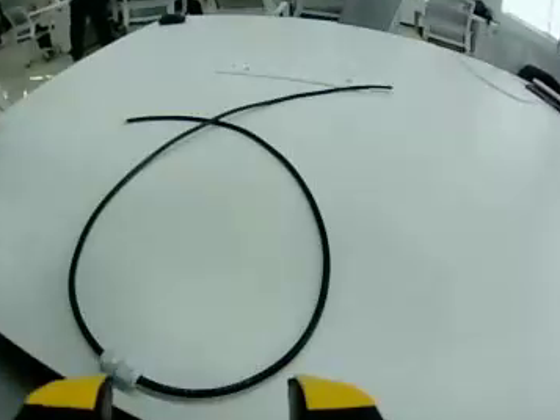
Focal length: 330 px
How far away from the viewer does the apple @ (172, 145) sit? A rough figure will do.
No apple in this image.

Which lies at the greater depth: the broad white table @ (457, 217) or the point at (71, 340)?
The broad white table @ (457, 217).

